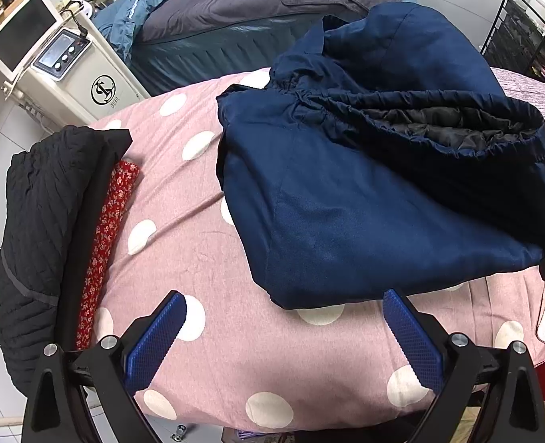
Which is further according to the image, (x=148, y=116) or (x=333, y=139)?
(x=148, y=116)

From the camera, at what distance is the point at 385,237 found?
19.2cm

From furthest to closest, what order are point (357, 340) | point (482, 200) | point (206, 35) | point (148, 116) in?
point (206, 35), point (148, 116), point (357, 340), point (482, 200)

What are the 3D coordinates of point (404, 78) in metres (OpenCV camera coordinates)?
(0.147, -0.162, 0.213)

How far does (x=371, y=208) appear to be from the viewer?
0.665 feet

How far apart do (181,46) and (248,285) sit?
1014 mm

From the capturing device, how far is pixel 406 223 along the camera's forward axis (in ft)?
0.633

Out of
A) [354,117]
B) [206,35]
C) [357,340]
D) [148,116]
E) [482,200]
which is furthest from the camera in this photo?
[206,35]

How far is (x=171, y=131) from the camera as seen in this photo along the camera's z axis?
449 millimetres

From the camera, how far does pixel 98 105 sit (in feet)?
2.550

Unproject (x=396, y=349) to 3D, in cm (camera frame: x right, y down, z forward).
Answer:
(16.4, 17.3, 26.6)

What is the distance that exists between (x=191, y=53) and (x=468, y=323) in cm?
121.4

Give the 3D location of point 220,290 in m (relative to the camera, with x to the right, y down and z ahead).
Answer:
(-0.077, 0.101, 0.345)

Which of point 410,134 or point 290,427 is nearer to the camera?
point 410,134

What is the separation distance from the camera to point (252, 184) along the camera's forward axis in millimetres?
236

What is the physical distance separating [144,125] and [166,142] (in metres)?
0.109

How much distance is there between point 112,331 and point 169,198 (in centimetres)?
27.4

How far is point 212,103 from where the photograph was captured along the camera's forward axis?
17.73 inches

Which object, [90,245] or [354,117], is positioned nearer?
[354,117]

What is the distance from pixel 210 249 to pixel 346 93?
0.285 m

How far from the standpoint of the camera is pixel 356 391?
0.261 meters

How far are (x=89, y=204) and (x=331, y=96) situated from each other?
15.71 inches

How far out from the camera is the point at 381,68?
0.750 ft
